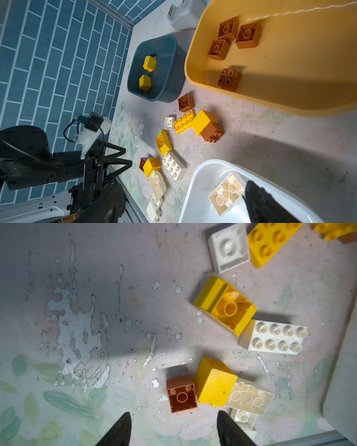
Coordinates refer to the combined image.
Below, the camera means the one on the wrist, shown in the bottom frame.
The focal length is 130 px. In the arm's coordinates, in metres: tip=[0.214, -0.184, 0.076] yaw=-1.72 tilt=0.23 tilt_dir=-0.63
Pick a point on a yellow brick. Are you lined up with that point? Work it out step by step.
Yellow brick: pixel (214, 382)
Going straight down, the gripper lands at: (167, 371)
Offset right in the picture: about 0.048 m
Offset up in the picture: about 0.000 m
Picture right, in the arm's axes = (cos(yaw), sin(yaw)) = (cos(-1.72), sin(-1.72)) = (-0.149, -0.989)
Picture up, in the arm's axes = (-sin(yaw), cos(yaw)) = (0.989, -0.149)
Move = offset right * picture right + offset up * picture up = 0.048 * (-0.149, -0.989) + 0.000 * (0.989, -0.149) = (-0.007, -0.047) m
New position = tip + move = (0.214, -0.184) + (-0.007, -0.047) = (0.207, -0.231) m
Length of the move = sqrt((-0.007)^2 + (-0.047)^2) = 0.048 m
Lined up (within 0.02 m)? 0.048 >= 0.02, so no
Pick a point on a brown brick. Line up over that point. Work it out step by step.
Brown brick: pixel (181, 394)
Going straight down, the gripper lands at: (167, 371)
Offset right in the picture: about 0.015 m
Offset up in the picture: about -0.022 m
Picture right, in the arm's axes = (cos(yaw), sin(yaw)) = (cos(-1.72), sin(-1.72)) = (-0.149, -0.989)
Picture up, in the arm's axes = (-sin(yaw), cos(yaw)) = (0.989, -0.149)
Move = offset right * picture right + offset up * picture up = 0.015 * (-0.149, -0.989) + (-0.022) * (0.989, -0.149) = (-0.024, -0.012) m
New position = tip + move = (0.214, -0.184) + (-0.024, -0.012) = (0.190, -0.196) m
Length of the move = sqrt((-0.024)^2 + (-0.012)^2) = 0.027 m
Lined up already (within 0.02 m)? 0.027 >= 0.02, so no
